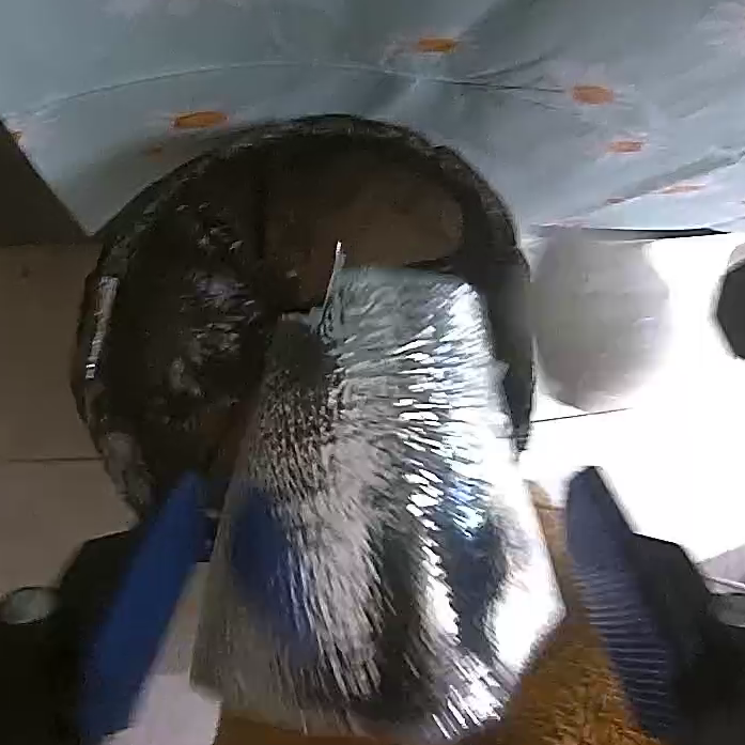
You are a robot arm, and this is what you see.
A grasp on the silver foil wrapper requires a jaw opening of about 5 centimetres.
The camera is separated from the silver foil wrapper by 9 centimetres.
